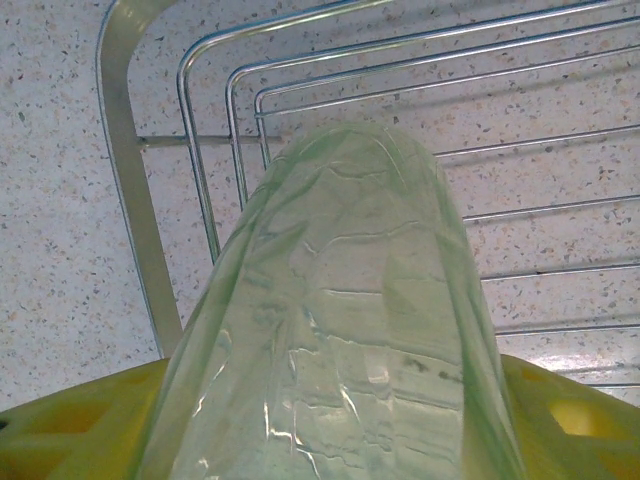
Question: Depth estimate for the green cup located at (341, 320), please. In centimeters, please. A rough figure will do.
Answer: About 7 centimeters from the camera.

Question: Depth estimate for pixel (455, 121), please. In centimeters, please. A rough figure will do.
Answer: About 19 centimeters from the camera.

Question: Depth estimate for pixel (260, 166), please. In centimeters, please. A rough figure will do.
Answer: About 21 centimeters from the camera.

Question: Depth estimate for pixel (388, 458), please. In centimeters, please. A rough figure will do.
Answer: About 6 centimeters from the camera.

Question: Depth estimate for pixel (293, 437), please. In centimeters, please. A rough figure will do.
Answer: About 6 centimeters from the camera.

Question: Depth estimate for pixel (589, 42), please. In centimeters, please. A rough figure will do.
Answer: About 18 centimeters from the camera.

